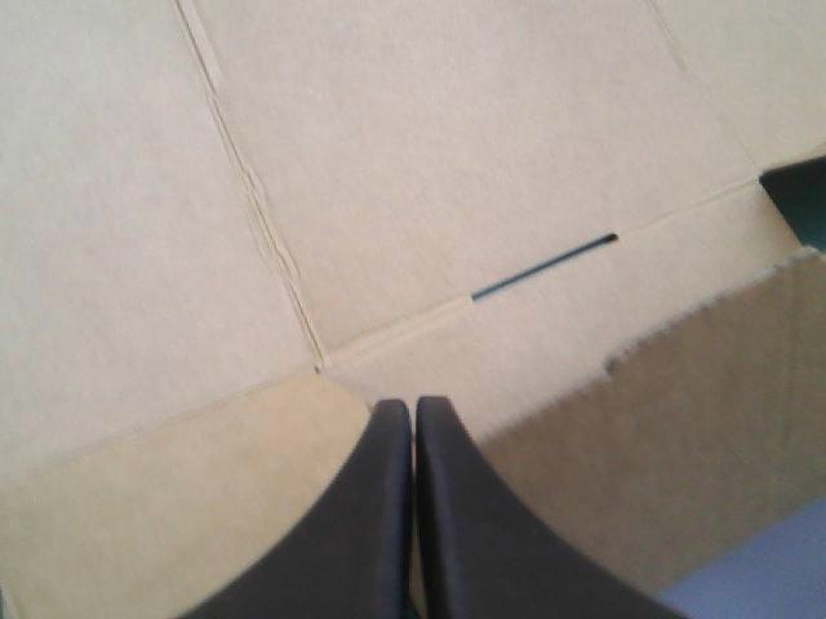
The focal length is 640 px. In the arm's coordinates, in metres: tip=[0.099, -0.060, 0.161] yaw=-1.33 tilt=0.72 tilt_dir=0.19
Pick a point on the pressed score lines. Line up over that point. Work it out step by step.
Pressed score lines: at (252, 194)
Spot straight below the gripper: (402, 475)
Offset right in the image ≈ -0.055 m
Offset up in the image ≈ 0.105 m
Image right, in the arm's axes = (cos(yaw), sin(yaw)) = (cos(-1.33), sin(-1.33)) = (0.238, -0.971)
Image up, in the arm's axes = (-sin(yaw), cos(yaw)) = (0.971, 0.238)
Move = offset right * image right + offset up * image up = -0.055 * (0.238, -0.971) + 0.105 * (0.971, 0.238) = (0.089, 0.078) m
New position = tip + move = (0.099, -0.060) + (0.089, 0.078) = (0.188, 0.018) m
Distance to move = sqrt(0.089^2 + 0.078^2) = 0.118 m
Lined up to begin with (within 0.02 m)? 0.118 >= 0.02, so no
